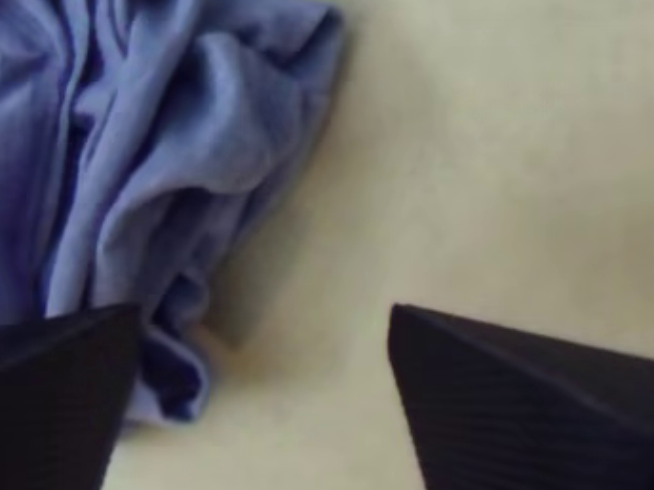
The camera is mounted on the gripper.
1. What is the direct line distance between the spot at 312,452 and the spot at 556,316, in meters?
roughly 0.077m
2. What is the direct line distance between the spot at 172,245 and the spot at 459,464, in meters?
roughly 0.092m
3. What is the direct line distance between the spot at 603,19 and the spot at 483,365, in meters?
roughly 0.118m
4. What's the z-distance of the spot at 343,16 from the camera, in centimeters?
I'd say 17.2cm.
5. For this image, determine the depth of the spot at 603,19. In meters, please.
It's about 0.153m away.
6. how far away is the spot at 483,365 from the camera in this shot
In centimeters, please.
Roughly 7.7cm.
